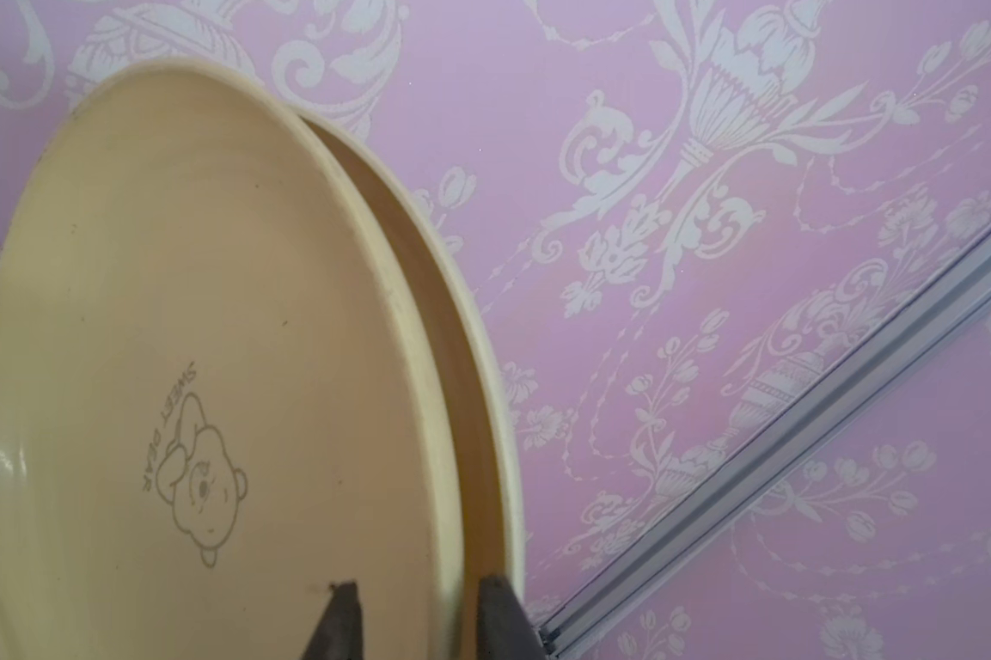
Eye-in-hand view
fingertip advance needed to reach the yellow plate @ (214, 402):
0.057 m
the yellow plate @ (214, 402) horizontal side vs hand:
left
